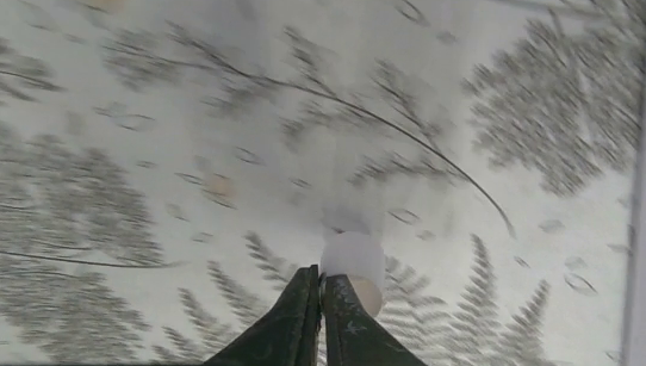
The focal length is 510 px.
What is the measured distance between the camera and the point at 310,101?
14.8 centimetres

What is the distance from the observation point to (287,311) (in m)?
0.106

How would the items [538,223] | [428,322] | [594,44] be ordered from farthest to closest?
[428,322], [538,223], [594,44]

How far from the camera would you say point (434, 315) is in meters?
0.172

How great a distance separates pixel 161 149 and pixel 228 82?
0.105 ft

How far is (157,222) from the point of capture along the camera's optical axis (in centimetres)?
17.3

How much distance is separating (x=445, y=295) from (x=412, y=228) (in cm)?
2.7

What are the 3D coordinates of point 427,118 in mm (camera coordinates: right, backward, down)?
(29, -144, -18)

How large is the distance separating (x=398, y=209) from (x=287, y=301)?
57 mm

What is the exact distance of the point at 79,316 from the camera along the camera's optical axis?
0.649ft

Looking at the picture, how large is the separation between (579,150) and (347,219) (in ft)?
0.228

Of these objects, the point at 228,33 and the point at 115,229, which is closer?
the point at 228,33

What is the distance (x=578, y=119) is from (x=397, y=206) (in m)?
0.055

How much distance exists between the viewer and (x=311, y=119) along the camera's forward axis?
0.150 metres

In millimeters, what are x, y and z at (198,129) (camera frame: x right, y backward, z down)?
(-38, -157, -16)

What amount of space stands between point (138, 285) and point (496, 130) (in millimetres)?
134

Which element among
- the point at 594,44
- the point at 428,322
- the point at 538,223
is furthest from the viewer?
the point at 428,322

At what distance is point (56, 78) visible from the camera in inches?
6.17

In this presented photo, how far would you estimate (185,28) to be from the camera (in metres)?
0.144

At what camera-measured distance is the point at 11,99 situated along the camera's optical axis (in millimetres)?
162

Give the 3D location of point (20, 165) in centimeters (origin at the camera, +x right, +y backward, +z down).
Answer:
(-10.1, -17.2, -0.6)

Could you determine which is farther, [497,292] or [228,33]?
[497,292]
